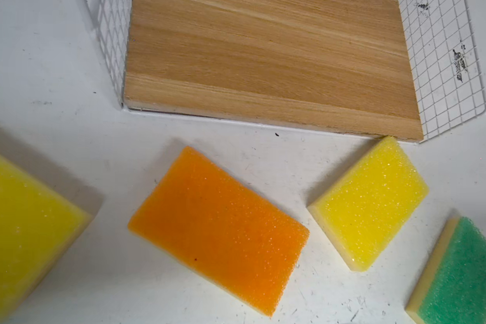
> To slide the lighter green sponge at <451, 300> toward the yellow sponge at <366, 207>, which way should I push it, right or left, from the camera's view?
left
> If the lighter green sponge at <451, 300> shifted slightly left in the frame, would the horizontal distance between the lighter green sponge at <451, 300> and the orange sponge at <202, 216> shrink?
yes
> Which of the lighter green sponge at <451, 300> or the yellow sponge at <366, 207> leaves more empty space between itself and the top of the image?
the lighter green sponge
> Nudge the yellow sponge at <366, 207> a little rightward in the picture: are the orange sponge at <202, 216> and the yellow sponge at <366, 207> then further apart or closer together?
further apart
